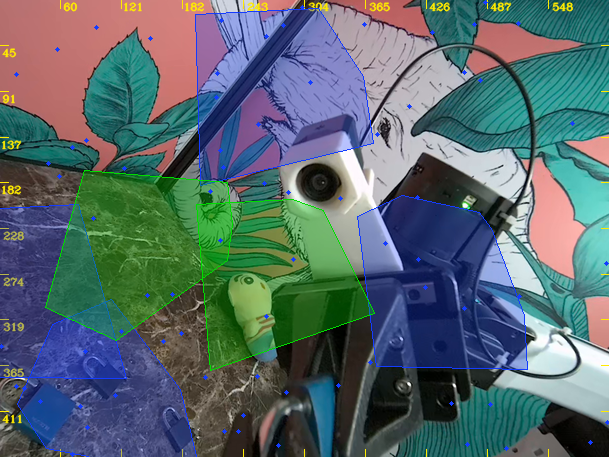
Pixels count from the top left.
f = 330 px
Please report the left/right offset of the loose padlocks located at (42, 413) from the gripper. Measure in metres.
0.216 to the left
